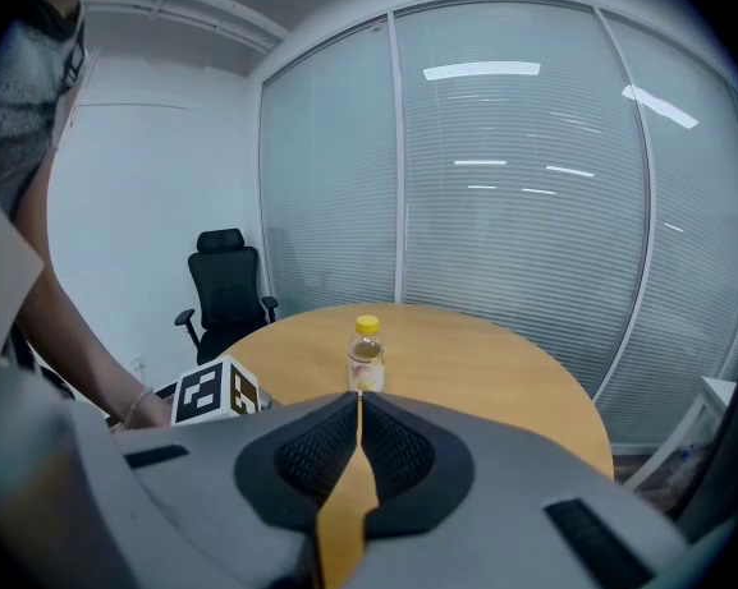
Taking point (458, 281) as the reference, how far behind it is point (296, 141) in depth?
approximately 15.8 centimeters
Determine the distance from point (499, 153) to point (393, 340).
approximately 81.5 centimeters
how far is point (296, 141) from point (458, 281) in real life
approximately 123.4 centimeters
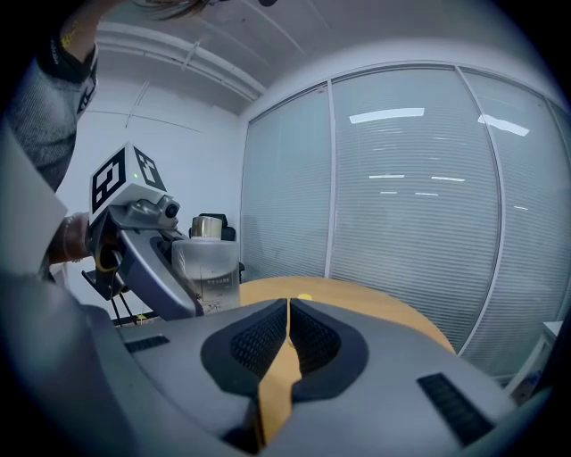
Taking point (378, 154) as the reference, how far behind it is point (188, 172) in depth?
approximately 56.2 centimeters
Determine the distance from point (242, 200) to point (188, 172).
approximately 69.6 centimeters
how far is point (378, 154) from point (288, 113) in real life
approximately 94.3 centimeters
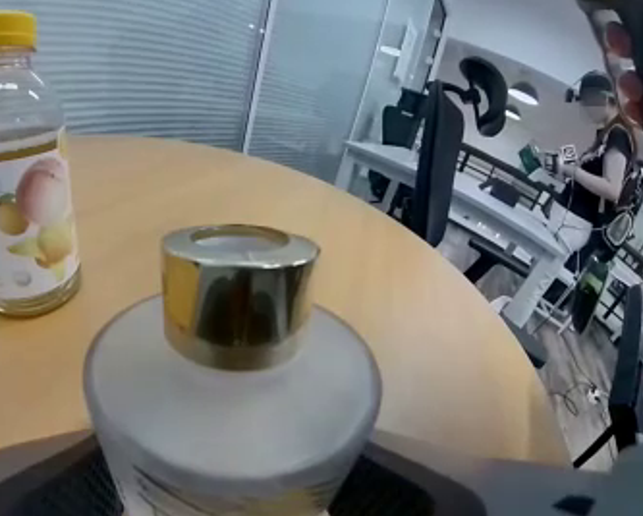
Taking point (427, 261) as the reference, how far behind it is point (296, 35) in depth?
approximately 68.9 centimeters
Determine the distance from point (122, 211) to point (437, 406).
approximately 33.6 centimeters
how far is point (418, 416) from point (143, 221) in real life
approximately 29.1 centimeters
